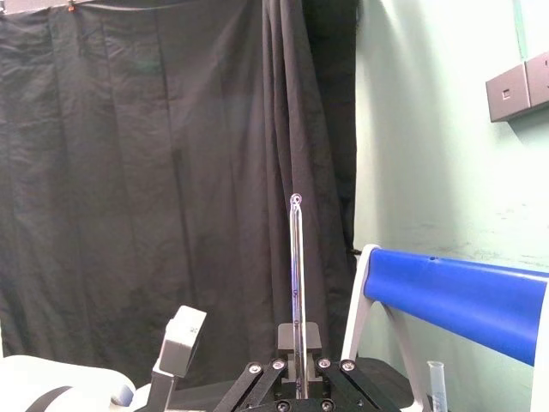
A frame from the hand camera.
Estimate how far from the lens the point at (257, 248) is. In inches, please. around 43.9 inches
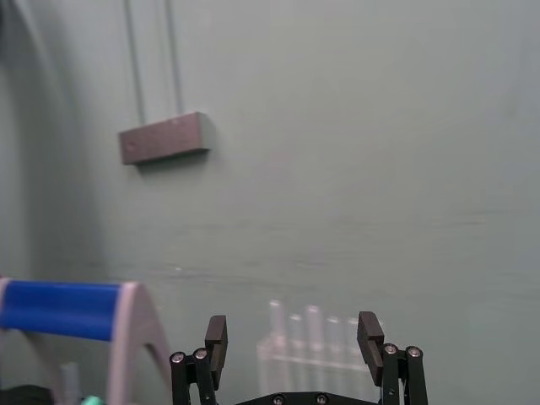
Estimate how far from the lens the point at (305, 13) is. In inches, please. around 26.5 inches
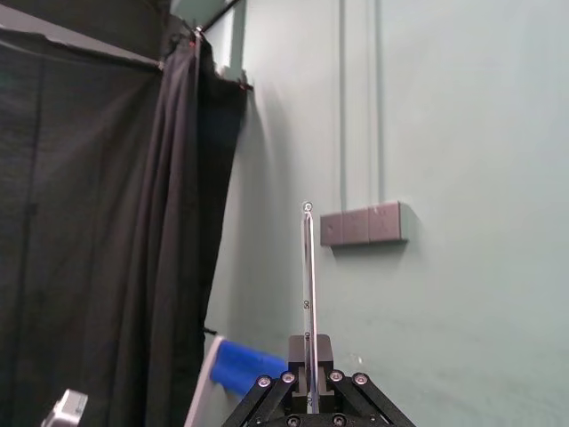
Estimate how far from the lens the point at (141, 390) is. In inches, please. around 39.9 inches
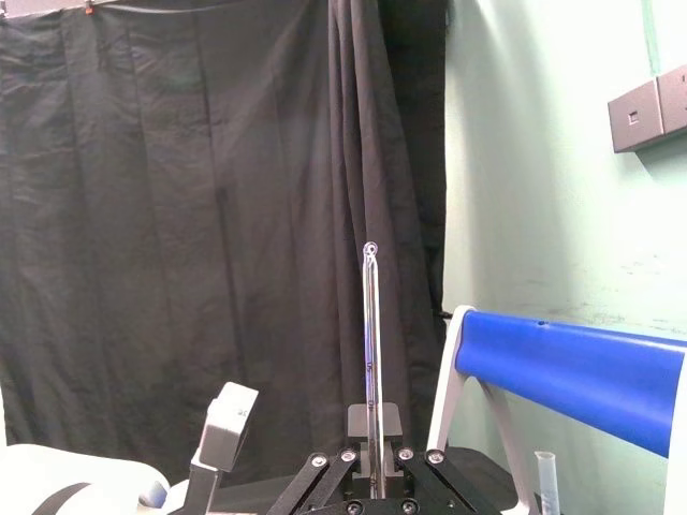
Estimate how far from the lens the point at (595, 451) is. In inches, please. around 31.8 inches
